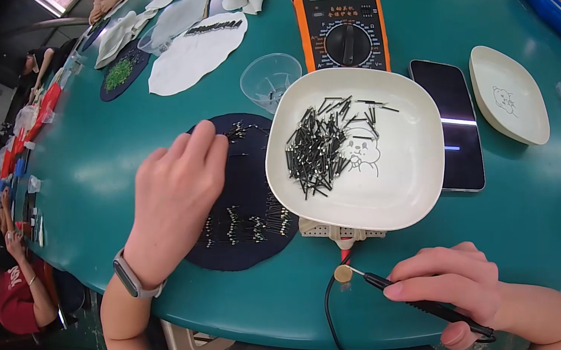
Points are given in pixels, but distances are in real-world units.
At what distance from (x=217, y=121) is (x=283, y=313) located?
0.239 meters

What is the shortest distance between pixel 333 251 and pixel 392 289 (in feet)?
0.323

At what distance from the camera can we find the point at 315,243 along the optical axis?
0.222 m

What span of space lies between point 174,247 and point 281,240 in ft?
0.350

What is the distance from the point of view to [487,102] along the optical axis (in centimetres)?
17.4

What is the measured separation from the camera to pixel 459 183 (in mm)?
190

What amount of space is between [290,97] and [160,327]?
0.624 metres

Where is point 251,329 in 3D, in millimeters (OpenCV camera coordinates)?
(-36, 168, 211)

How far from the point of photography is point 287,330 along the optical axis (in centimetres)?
20.2

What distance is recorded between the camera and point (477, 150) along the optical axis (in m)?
0.189

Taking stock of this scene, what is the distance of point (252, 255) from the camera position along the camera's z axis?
0.756 feet

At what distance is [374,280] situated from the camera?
0.441ft

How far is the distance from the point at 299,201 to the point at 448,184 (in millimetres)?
160

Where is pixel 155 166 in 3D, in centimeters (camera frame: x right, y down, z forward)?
(-10.5, -1.0, 17.4)

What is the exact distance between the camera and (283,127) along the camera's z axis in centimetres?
20.9

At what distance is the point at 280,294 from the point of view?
21.5 cm

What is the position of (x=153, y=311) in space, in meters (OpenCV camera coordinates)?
(-0.182, 0.179, 0.241)
